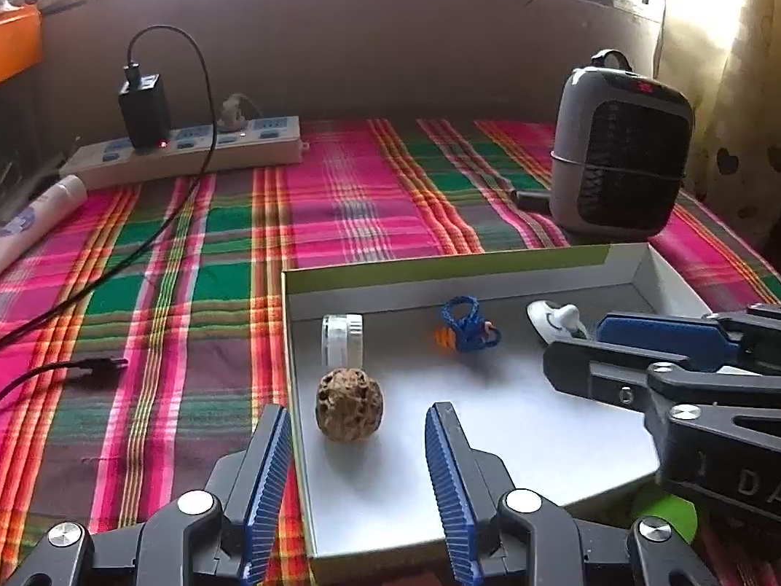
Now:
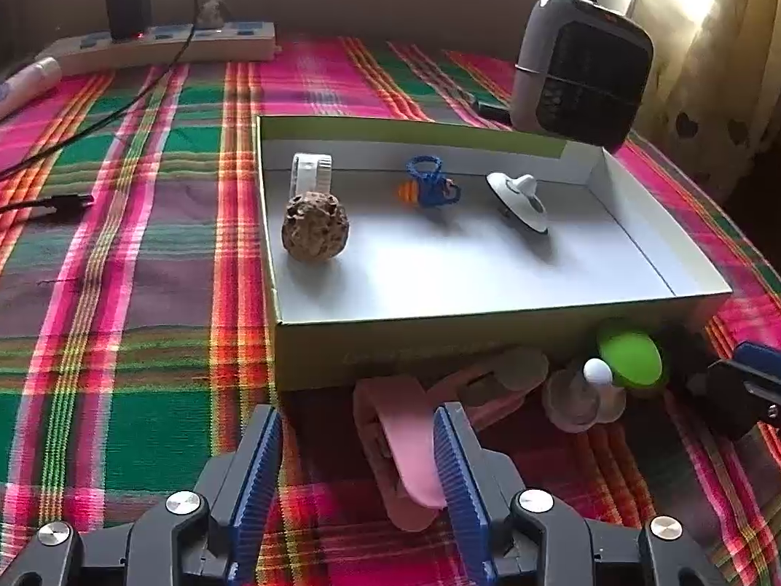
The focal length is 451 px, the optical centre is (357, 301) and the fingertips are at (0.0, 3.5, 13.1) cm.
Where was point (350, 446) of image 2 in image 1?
out of view
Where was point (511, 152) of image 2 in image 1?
[552, 269]
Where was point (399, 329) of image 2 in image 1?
[428, 547]
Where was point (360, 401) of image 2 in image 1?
out of view
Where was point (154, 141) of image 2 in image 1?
[183, 285]
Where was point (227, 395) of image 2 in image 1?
out of view
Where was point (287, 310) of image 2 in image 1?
[321, 526]
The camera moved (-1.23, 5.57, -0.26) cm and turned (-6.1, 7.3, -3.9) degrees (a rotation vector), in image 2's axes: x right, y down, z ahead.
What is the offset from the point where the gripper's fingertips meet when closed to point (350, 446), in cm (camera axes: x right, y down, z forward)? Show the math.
Match in image 1: out of view, so can't triangulate
Depth ≈ 14.4 cm
Right of the camera ≈ -0.2 cm
Down from the camera ≈ 4.8 cm
From the fingertips = (right, down, depth) − fingertips = (-0.2, 4.8, 14.4) − (0.0, 3.5, 13.1) = (-0.2, 1.3, 1.3) cm
Is that point where the fingertips would close? maybe
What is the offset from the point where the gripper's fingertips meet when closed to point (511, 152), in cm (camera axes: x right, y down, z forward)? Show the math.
Match in image 1: (552, 269)
Lens distortion: too large to triangulate
Depth ≈ 26.9 cm
Right of the camera ≈ 10.0 cm
Down from the camera ≈ -9.7 cm
From the fingertips = (right, down, depth) − fingertips = (10.0, -9.7, 26.9) − (0.0, 3.5, 13.1) = (10.0, -13.2, 13.8) cm
Is that point where the fingertips would close? no
